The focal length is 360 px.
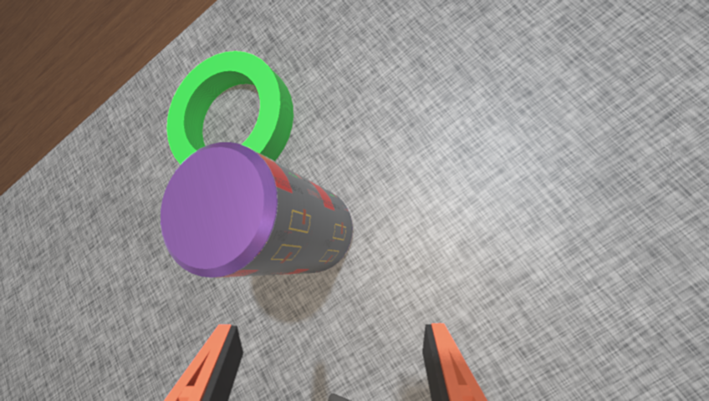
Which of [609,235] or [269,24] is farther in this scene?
[269,24]

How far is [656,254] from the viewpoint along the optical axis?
8.39 inches

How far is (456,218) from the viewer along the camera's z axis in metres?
0.251

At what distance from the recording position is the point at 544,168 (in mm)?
240

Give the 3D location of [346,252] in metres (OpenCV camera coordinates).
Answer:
(-0.006, 0.040, 0.271)

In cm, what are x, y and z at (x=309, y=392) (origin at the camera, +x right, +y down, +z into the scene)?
(-3.3, 14.0, 26.1)

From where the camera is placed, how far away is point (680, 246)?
21.0cm

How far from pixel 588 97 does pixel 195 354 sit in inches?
13.92

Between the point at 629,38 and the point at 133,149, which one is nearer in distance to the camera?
the point at 629,38

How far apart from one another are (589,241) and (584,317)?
4.7cm

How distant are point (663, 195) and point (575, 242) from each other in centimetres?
5.7

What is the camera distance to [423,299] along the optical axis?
0.815ft

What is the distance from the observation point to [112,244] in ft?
1.125

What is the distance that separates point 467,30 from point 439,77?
0.137 ft

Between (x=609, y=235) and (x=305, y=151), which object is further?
(x=305, y=151)

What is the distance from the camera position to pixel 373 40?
11.65 inches

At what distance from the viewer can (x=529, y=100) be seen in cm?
25.0

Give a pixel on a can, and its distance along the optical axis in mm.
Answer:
(250, 216), 160 mm
